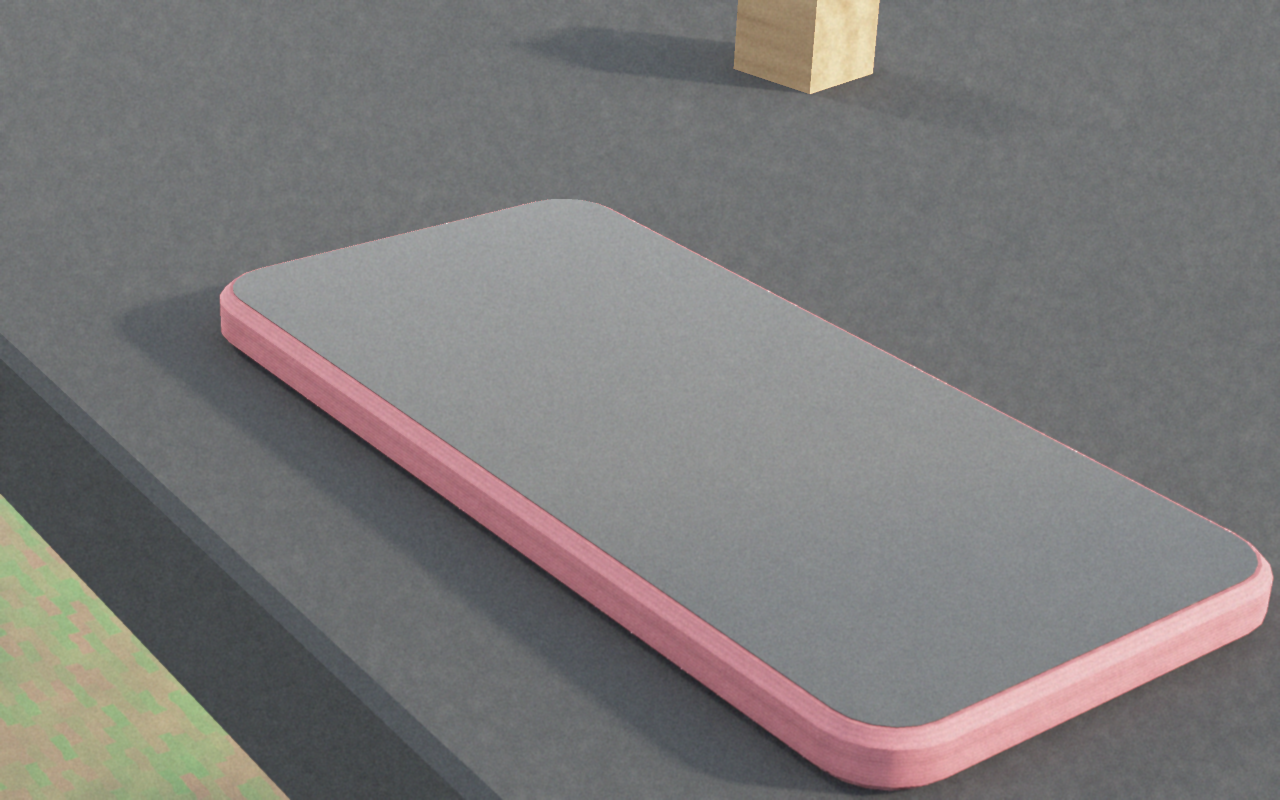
<question>is the phone at [753, 485] nearer to camera compared to point [696, 791]
(Y/N)</question>
<answer>N</answer>
<question>Say whether point [639, 325] sits closer to the lens than point [46, 597] does. (Y/N)</question>
<answer>Y</answer>
<question>Based on this photo, what's the distance between point [376, 358] and point [407, 301]? In cm, please.</question>
<answer>2.1</answer>
